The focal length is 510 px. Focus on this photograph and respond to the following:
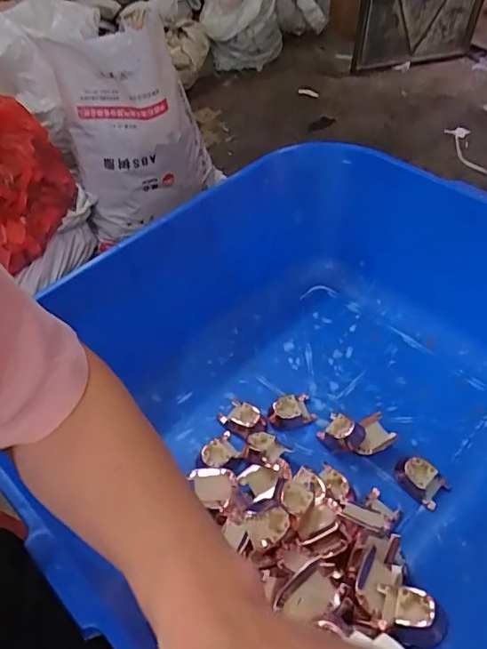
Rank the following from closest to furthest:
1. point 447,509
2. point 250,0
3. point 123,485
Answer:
point 123,485 → point 447,509 → point 250,0

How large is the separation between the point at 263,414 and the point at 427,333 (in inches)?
10.02

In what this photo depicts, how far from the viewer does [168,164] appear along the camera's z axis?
4.251ft

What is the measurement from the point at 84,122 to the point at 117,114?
10.4 cm

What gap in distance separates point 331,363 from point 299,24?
191.0cm

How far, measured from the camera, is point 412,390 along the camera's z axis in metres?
0.642

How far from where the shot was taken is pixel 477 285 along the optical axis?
673mm

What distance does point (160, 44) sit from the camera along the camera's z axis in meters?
1.235

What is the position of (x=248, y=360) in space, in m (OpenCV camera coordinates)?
(0.007, 0.048, 0.679)

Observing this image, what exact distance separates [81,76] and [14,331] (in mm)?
1130

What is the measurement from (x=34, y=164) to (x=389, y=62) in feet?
6.080

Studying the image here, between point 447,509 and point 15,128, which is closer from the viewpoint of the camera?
point 447,509

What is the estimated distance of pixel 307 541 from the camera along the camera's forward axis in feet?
1.554

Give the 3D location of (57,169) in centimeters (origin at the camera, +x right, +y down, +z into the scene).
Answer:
(-45.5, -37.9, 123.8)

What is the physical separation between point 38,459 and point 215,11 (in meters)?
1.877

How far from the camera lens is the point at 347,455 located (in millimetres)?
576

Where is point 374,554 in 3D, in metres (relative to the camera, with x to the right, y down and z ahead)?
(0.117, 0.205, 0.452)

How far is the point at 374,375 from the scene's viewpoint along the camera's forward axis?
654 mm

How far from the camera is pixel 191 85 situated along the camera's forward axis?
213.9 cm

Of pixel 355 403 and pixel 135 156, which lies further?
pixel 135 156

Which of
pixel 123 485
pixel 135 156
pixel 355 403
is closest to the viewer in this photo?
pixel 123 485

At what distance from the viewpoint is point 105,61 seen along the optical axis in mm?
1141

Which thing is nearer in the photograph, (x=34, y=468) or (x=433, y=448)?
(x=34, y=468)
